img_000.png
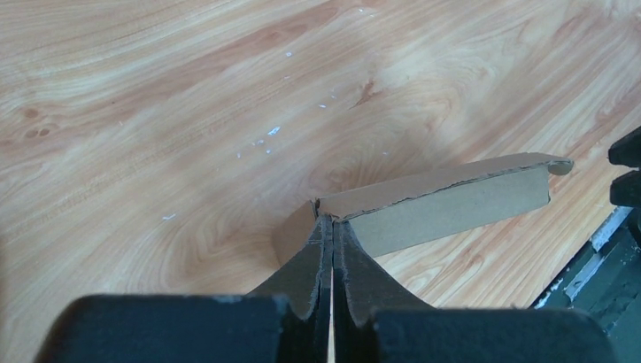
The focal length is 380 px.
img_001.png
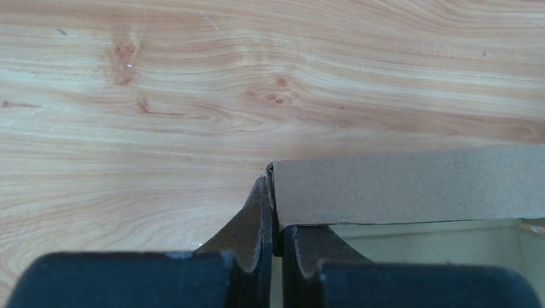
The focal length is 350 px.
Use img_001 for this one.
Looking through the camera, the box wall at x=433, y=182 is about 9.9 centimetres away.
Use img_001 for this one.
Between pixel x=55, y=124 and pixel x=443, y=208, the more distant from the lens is pixel x=55, y=124.
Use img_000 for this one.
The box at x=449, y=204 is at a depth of 16.6 centimetres.
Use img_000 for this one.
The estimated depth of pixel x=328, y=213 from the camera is 15.2 centimetres.
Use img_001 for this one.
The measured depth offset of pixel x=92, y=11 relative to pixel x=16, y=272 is 2.8 centimetres.
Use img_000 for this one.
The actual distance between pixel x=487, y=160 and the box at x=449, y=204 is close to 4.9 centimetres.
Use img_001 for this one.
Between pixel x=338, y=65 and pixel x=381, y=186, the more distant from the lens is pixel x=338, y=65.
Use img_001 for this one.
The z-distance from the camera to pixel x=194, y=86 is 19.8 centimetres.
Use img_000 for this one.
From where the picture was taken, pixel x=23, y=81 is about 20.0 centimetres away.
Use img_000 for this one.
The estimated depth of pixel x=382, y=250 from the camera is 16.0 centimetres.
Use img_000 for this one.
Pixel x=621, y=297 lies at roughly 31.5 centimetres from the camera.
